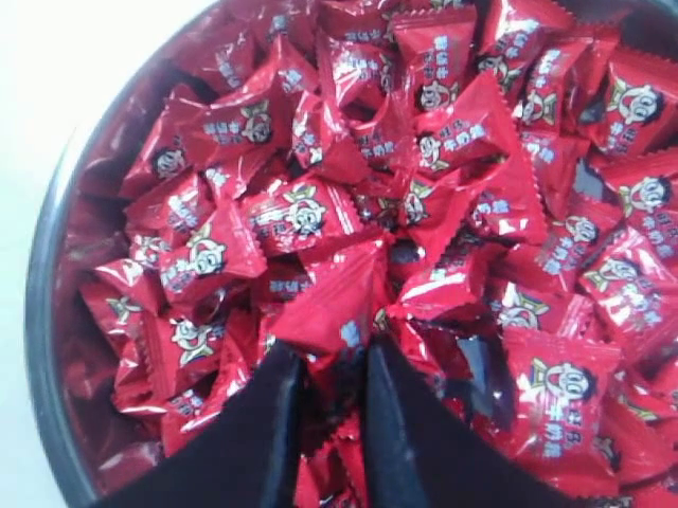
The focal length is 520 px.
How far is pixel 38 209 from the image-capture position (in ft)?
0.727

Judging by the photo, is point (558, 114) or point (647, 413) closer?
point (647, 413)

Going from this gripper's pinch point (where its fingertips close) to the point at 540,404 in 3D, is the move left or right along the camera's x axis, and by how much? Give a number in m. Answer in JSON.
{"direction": "right", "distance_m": 0.054}

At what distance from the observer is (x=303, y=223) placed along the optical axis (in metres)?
0.165

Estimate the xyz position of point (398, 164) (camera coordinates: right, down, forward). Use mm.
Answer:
(22, -24, 186)

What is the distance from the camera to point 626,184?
6.63 inches

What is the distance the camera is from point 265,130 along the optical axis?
0.582ft

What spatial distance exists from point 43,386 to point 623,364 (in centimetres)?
17.0

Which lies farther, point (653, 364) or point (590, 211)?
point (590, 211)

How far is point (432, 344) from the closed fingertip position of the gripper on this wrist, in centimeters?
4.6

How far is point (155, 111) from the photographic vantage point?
19.7 centimetres

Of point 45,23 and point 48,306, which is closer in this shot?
point 48,306

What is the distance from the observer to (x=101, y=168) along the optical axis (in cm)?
18.9

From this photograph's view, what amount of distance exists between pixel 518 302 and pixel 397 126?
0.238 ft

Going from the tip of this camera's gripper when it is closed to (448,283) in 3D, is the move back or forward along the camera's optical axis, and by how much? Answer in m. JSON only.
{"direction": "forward", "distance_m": 0.031}

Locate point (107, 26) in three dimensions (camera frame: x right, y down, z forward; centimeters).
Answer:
(-10.4, -9.3, 23.8)

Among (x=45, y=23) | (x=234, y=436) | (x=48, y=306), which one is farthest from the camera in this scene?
(x=45, y=23)

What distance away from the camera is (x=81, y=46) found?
238mm

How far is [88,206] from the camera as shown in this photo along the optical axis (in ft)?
0.612

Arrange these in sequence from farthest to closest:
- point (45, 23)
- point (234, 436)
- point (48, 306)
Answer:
point (45, 23) → point (48, 306) → point (234, 436)

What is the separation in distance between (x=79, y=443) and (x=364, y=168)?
0.119 metres

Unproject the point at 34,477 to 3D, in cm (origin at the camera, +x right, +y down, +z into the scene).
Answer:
(-11.1, 9.0, 19.2)

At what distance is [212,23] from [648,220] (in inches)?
6.27

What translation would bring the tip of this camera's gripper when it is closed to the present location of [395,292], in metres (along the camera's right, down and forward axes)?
(0.019, -0.013, 0.045)

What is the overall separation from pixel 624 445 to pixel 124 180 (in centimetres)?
17.4

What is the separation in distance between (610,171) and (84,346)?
18.5cm

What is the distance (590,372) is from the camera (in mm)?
140
